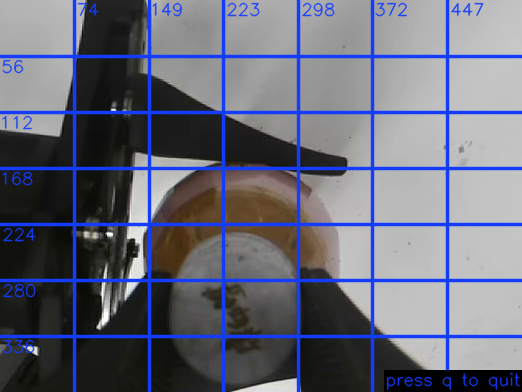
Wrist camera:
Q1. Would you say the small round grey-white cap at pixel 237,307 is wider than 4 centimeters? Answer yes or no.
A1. No.

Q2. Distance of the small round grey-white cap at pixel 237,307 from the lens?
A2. About 10.5 centimeters.

